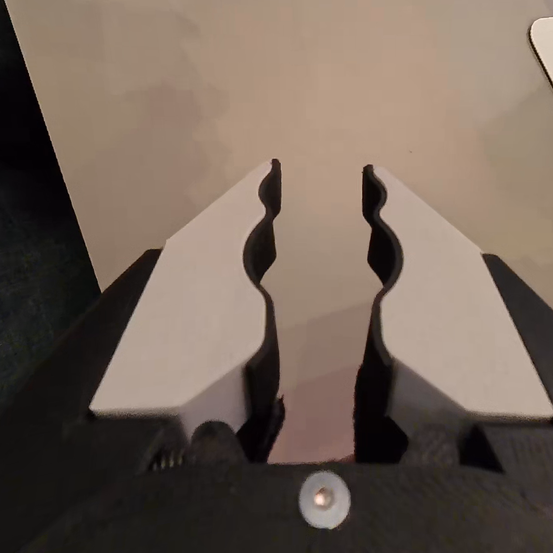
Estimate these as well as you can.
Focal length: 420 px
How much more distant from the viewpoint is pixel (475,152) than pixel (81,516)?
Approximately 29 centimetres
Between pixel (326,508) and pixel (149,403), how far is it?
Approximately 3 centimetres
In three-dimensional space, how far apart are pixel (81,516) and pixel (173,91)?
Approximately 29 centimetres
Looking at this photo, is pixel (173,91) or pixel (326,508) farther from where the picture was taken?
Pixel (173,91)
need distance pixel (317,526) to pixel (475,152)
Approximately 37 centimetres
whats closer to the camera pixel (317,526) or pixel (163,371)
Pixel (317,526)
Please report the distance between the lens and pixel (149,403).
Approximately 7 centimetres
